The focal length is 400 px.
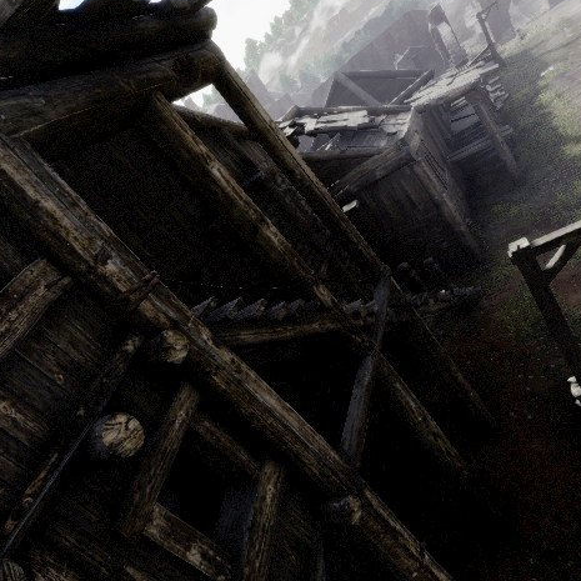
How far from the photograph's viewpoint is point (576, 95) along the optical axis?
71.8 feet

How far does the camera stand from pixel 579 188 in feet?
49.9

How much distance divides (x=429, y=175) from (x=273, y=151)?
9.44 m

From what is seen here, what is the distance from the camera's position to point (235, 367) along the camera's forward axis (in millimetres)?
3991

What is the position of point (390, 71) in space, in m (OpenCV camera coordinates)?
(5.99, -13.19, 25.83)

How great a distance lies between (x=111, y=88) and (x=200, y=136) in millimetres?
5249

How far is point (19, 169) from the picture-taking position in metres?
3.12

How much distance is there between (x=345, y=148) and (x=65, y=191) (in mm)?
13348

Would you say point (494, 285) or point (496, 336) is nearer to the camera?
point (496, 336)

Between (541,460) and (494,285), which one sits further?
(494,285)

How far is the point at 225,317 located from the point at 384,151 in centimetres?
1262

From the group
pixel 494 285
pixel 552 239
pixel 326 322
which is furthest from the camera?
pixel 494 285

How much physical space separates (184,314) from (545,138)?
21945mm

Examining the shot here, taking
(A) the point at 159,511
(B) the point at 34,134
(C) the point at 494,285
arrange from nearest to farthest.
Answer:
(A) the point at 159,511
(B) the point at 34,134
(C) the point at 494,285

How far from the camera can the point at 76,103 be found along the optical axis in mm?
3799

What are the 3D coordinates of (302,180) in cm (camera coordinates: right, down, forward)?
(20, -194, 734)

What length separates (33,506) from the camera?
2.27 m

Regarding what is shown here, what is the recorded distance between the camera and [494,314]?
13.2m

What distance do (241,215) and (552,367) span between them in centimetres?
941

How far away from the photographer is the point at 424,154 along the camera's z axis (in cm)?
1652

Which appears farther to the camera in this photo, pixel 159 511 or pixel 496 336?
pixel 496 336

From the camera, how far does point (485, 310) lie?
44.5 feet

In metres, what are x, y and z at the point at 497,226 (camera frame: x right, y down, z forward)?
(8.47, -2.55, 17.17)
